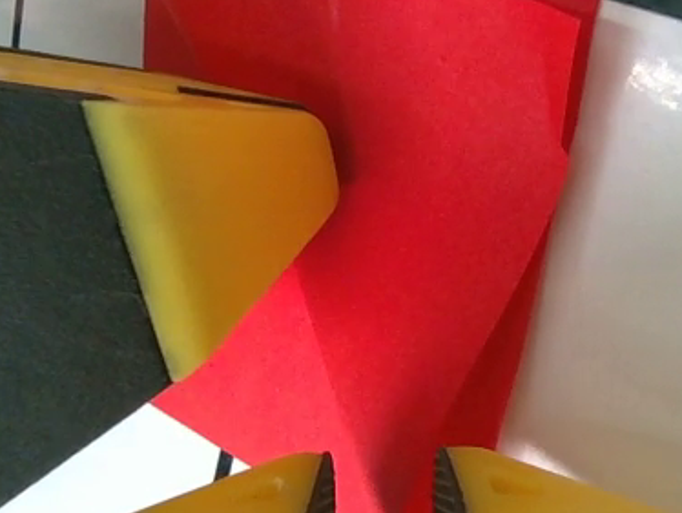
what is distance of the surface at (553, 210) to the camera 9.5 cm
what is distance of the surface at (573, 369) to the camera 9.7 cm
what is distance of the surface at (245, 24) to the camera 12.5 cm
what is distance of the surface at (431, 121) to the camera 10.4 cm
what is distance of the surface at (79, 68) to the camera 11.2 cm
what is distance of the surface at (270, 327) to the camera 13.4 cm
